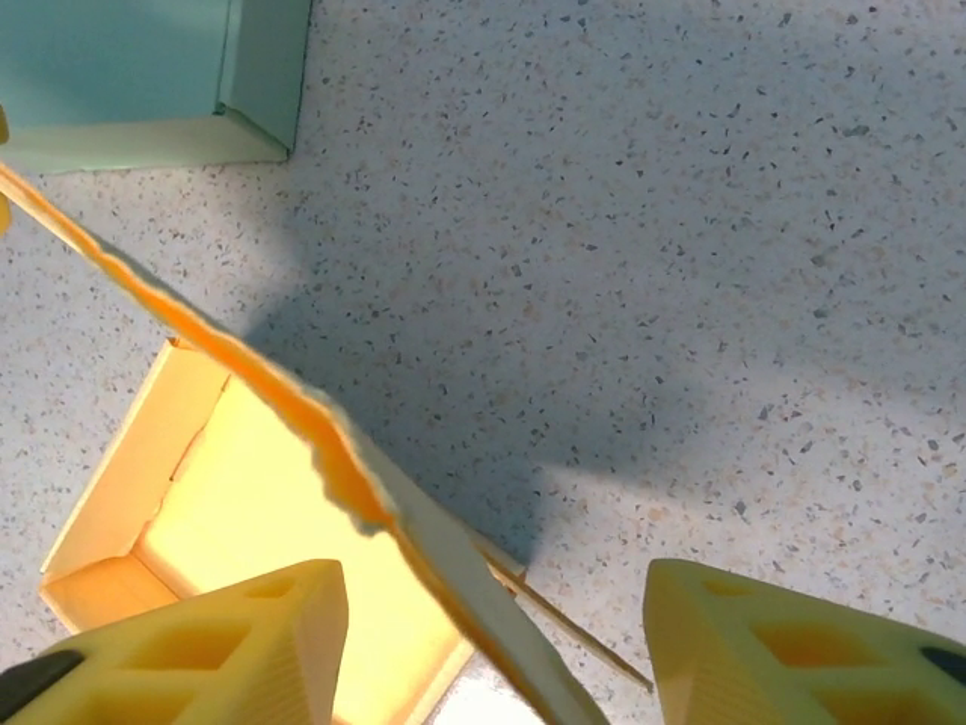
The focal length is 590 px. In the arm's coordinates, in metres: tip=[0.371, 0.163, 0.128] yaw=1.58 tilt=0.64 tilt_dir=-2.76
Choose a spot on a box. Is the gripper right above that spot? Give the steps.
Box: at (203, 499)
Where the gripper would land: (581, 509)
Offset right in the image ≈ -0.159 m
Offset up in the image ≈ 0.000 m
Image right, in the arm's axes = (cos(yaw), sin(yaw)) = (cos(1.58), sin(1.58)) = (-0.009, 1.000)
Image up, in the arm's axes = (-sin(yaw), cos(yaw)) = (-1.000, -0.009)
Move = offset right * image right + offset up * image up = -0.159 * (-0.009, 1.000) + 0.000 * (-1.000, -0.009) = (0.001, -0.159) m
Target = tip + move = (0.371, 0.163) + (0.001, -0.159) = (0.372, 0.004) m
Distance to move = sqrt(0.001^2 + (-0.159)^2) = 0.159 m
Lined up (within 0.02 m)? 0.159 >= 0.02, so no
